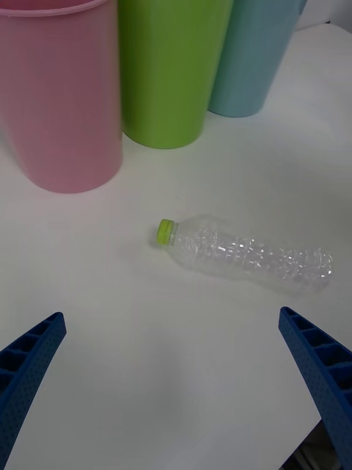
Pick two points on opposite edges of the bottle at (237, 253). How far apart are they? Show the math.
Physical size ≈ 22.7 cm
Edge pixels: (158, 230), (329, 280)
Size in the image = √((329 − 158)² + (280 − 230)²) = 178 px
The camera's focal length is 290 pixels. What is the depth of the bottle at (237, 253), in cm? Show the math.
Distance = focal length × physical size / size in the image = 290 × 22.7 / 178 = 37.0 cm
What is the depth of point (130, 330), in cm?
31.4
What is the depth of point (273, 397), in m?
0.287
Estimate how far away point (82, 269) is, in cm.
34.7
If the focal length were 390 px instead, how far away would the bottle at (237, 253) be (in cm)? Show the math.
Distance = focal length × physical size / size in the image = 390 × 22.7 / 178 = 49.7 cm
